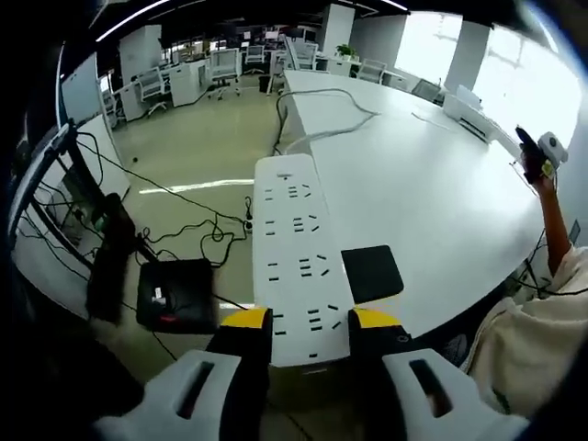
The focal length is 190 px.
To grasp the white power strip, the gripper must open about 7.1 cm.
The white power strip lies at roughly 14.0 cm from the camera.
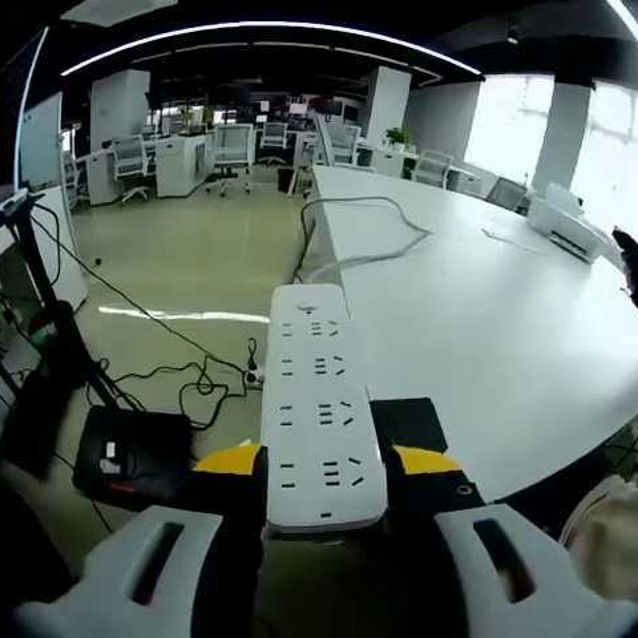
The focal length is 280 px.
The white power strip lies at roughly 14.8 cm from the camera.
